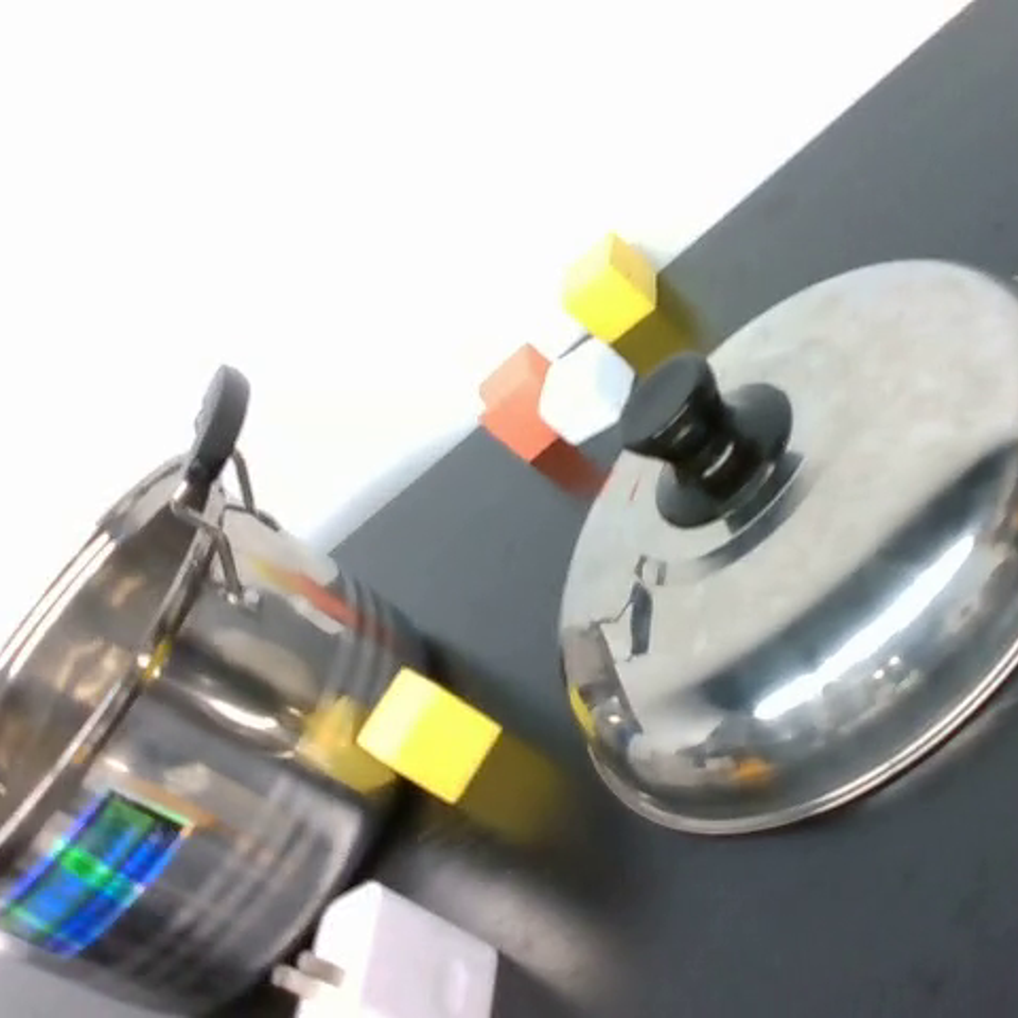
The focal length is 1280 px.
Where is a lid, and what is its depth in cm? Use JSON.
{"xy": [872, 573], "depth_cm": 37.2}
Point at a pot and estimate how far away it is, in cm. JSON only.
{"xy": [151, 806], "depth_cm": 47.9}
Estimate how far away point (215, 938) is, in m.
0.505
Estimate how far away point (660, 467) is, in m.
0.462
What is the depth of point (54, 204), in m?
0.665
